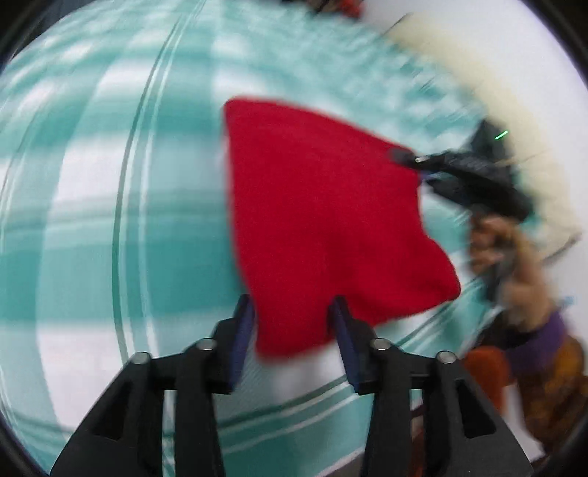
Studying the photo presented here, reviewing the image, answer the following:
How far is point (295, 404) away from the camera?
14.0 cm

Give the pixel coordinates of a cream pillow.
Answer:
[495, 110]

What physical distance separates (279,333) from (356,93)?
0.585 m

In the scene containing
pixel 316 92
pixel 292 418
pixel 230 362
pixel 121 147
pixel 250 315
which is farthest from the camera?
pixel 316 92

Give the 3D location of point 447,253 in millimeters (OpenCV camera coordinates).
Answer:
(302, 21, 365)

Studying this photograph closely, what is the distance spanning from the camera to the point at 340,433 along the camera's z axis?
0.470 feet

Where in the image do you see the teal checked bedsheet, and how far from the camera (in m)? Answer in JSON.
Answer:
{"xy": [110, 220], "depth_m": 0.136}

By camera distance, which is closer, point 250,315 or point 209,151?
point 250,315

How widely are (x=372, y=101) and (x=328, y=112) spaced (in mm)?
264

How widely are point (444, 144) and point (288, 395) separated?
0.754 metres

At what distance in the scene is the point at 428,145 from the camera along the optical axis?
536 mm

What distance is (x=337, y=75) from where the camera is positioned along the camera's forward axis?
48.6 cm

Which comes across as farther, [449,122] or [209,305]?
[449,122]

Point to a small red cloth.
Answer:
(323,220)

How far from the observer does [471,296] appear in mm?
367

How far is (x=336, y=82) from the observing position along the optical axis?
455mm

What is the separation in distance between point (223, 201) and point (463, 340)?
0.450 metres

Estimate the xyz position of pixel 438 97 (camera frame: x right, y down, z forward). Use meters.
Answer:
(0.565, -0.557, 0.597)

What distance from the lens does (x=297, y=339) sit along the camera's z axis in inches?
5.37

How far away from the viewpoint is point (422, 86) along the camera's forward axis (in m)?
0.632
